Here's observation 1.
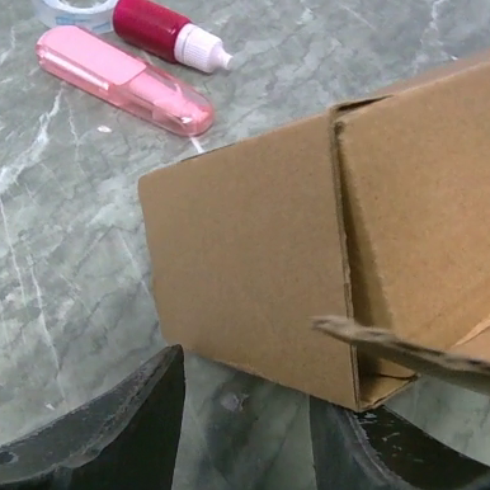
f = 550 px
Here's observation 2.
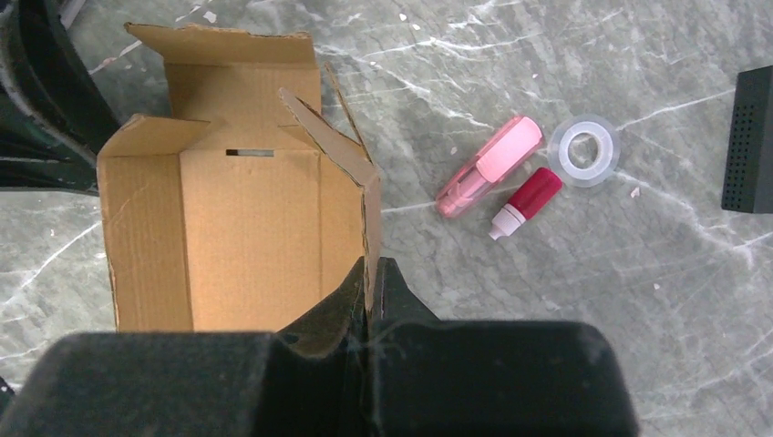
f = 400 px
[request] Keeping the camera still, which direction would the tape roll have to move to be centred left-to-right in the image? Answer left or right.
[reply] left
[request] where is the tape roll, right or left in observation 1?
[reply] left
